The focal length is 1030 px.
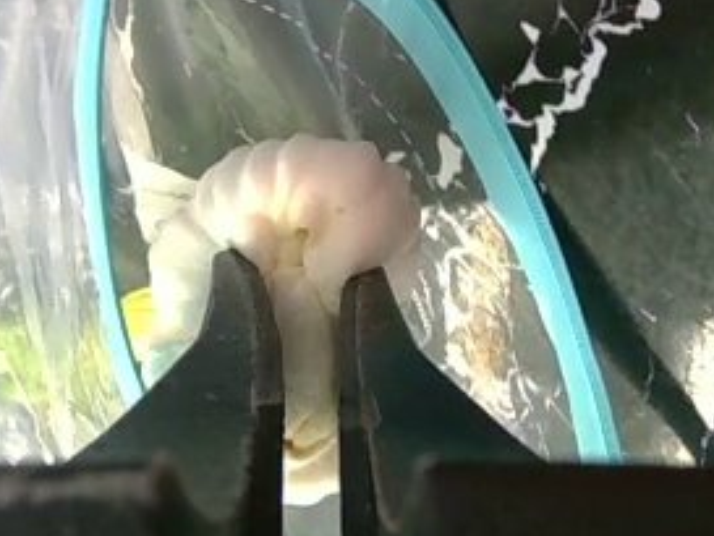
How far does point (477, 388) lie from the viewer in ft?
0.868

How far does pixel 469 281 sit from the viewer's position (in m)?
0.248

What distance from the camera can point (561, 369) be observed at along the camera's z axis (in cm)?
24.0

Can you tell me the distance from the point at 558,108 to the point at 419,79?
3.4 centimetres

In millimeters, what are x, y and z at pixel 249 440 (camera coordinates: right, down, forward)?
(-9, 14, 86)

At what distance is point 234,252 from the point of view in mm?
144

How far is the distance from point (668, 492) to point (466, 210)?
7.99 inches

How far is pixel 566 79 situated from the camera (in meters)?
0.200

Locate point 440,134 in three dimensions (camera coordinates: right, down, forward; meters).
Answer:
(0.019, -0.030, 0.230)

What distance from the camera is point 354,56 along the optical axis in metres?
0.232

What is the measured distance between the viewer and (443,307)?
0.848 ft

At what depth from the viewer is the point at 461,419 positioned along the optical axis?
9.1cm

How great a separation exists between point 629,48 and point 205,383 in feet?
0.395

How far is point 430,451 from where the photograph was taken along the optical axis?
3.29 inches

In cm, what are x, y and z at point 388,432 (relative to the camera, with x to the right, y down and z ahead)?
(0.3, 1.4, 8.8)
